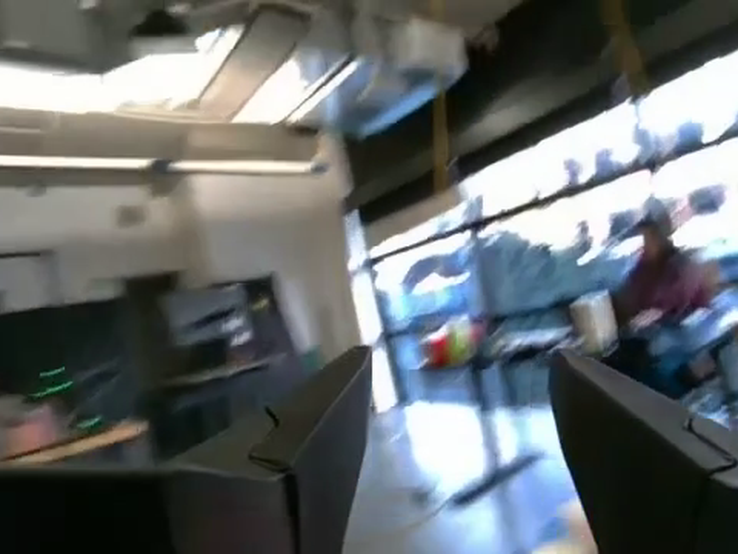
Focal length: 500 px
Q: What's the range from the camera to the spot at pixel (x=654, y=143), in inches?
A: roughly 119.4 inches
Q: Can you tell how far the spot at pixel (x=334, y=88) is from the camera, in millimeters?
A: roughly 3508 millimeters
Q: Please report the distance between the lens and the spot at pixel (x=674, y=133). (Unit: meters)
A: roughly 2.933 meters
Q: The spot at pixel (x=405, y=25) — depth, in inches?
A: roughly 132.0 inches
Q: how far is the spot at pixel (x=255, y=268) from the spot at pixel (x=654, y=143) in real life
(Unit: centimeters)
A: roughly 370.2 centimeters
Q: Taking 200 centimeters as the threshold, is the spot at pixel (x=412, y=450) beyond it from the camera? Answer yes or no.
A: yes
